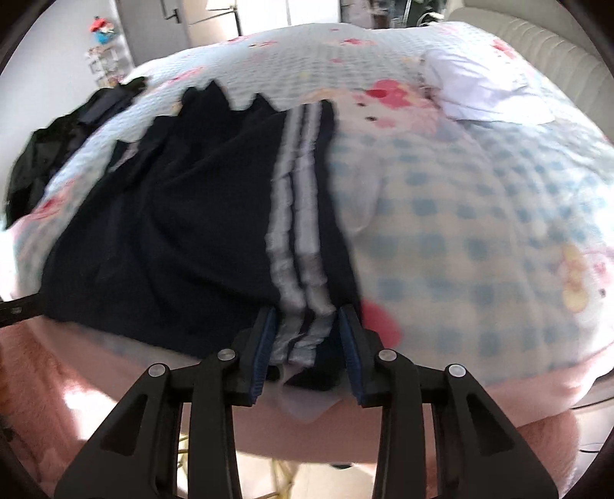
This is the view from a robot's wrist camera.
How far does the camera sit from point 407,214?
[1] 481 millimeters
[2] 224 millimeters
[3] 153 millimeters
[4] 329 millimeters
3

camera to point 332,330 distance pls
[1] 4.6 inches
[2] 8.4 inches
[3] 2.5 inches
1

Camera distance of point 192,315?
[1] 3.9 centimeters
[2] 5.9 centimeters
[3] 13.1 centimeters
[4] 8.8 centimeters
3

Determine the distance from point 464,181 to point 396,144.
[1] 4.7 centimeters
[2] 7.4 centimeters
2

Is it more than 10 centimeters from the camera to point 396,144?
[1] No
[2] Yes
2

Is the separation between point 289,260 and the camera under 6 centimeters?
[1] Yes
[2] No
2

